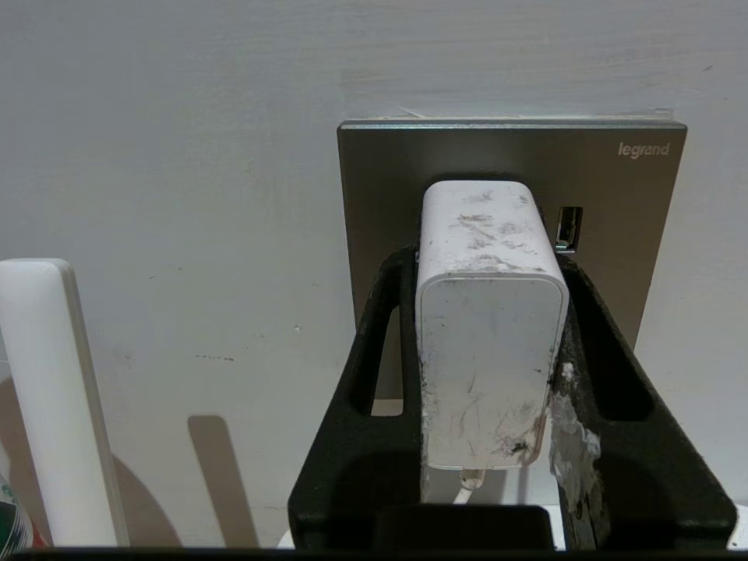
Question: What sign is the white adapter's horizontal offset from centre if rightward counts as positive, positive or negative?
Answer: Positive.

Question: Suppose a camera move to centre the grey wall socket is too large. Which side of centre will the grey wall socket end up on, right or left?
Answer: Left.

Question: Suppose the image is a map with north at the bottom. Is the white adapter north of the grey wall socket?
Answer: Yes.

